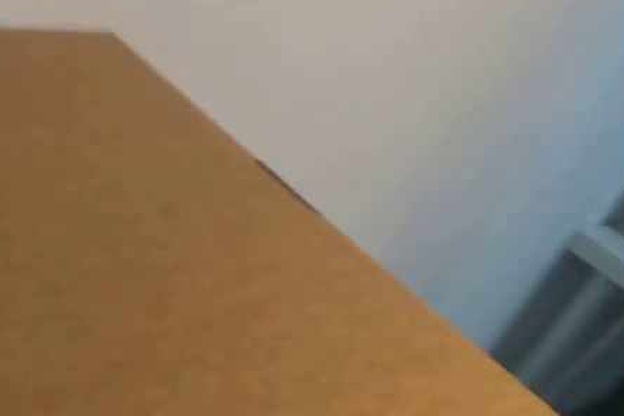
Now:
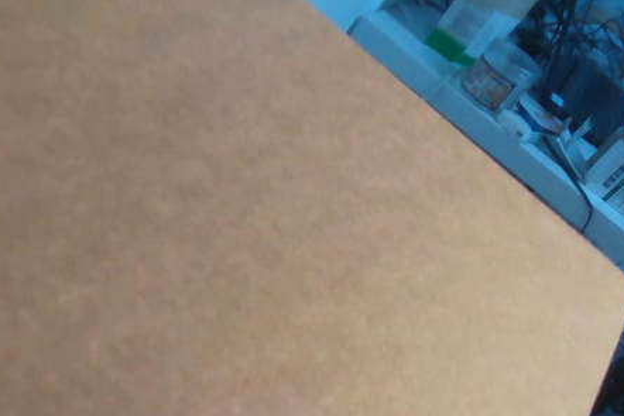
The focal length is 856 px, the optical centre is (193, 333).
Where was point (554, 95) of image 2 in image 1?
out of view
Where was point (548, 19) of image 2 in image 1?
out of view
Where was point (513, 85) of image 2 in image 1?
out of view
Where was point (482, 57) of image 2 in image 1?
out of view
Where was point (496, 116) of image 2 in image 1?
out of view
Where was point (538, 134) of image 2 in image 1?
out of view
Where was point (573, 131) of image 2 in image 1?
out of view
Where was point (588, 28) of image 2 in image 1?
out of view
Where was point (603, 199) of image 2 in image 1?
out of view
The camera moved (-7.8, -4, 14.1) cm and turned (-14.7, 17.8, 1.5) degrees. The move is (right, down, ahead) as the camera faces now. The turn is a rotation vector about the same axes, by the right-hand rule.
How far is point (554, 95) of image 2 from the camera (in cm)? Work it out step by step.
Same point in image 1: out of view, so can't triangulate
Depth by eye ~ 151.2 cm
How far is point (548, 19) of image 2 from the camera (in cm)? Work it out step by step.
Same point in image 1: out of view, so can't triangulate
Depth by eye ~ 189.0 cm
